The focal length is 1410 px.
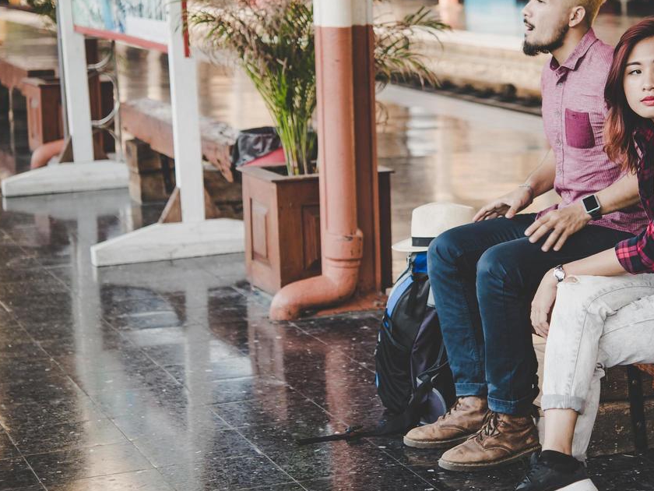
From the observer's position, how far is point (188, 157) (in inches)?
255

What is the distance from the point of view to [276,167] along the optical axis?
6.02 metres

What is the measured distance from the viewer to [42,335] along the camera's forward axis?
5.32 m

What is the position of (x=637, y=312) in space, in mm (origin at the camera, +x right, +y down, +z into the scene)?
(710, 155, 3185)

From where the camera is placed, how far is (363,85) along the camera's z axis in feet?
17.7

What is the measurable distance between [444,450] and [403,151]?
5.93m

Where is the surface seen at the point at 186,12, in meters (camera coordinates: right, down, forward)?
(-0.61, -1.01, 6.11)

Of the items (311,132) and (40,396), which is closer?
(40,396)

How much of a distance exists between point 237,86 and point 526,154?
5641 mm

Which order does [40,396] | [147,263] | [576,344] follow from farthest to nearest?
[147,263], [40,396], [576,344]

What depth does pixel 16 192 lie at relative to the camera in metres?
8.27

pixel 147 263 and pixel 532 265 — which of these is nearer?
pixel 532 265

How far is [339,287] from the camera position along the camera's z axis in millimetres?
5444

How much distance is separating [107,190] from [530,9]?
16.7ft

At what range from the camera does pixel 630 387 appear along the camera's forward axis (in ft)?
12.2

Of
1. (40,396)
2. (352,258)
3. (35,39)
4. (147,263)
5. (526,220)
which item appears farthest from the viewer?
(35,39)

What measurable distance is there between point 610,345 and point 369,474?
84 centimetres

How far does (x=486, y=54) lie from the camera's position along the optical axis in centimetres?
1493

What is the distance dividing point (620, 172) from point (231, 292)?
2.57m

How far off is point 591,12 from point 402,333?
1037 mm

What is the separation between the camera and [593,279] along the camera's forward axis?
3258 mm

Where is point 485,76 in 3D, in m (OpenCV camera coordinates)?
(1.70, -1.81, 15.01)

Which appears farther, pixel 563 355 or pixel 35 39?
pixel 35 39
